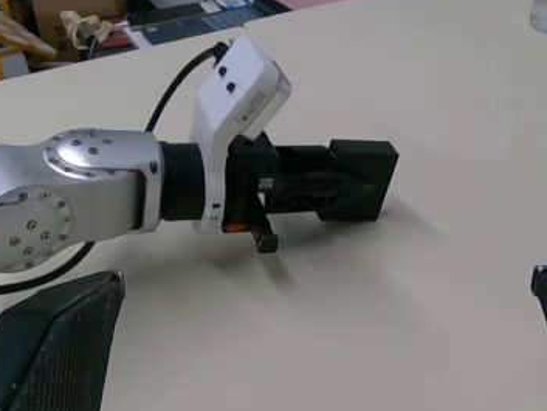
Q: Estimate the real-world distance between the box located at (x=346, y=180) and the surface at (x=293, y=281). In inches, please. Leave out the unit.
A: 3.0
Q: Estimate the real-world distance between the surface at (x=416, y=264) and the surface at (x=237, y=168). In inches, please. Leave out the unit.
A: 4.9
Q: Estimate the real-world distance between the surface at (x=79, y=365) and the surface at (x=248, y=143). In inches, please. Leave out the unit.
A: 11.3
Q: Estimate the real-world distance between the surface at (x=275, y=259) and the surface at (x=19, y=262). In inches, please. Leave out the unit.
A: 5.9
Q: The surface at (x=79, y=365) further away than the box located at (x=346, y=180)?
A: No.
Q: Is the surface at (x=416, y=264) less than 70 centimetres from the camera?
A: Yes.
